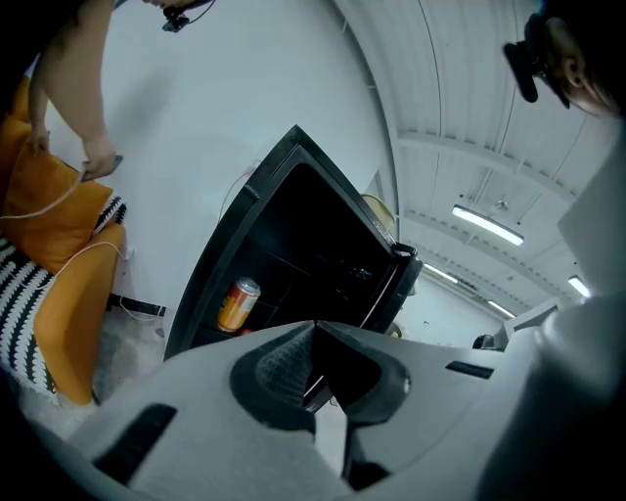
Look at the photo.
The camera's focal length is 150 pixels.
For this image, is the camera closer to the can at (239, 303) or not, when compared with point (402, 204)? Return a boolean. true
What's the extra depth of point (321, 133) beyond point (399, 274)? In centimeters, please. Digits only. 62.9
Depth check: is point (378, 235) in front of point (267, 168) from the camera's point of view? Return a boolean. false
Between point (184, 201) and point (432, 193), how much farther out is the latter? In centimeters, please. Digits only. 148.0
